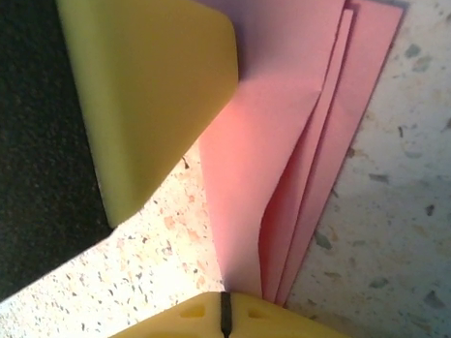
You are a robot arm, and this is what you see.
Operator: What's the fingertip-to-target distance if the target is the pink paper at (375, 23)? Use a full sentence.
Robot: The pink paper at (375, 23) is located 7.1 cm from the end effector's fingertips.
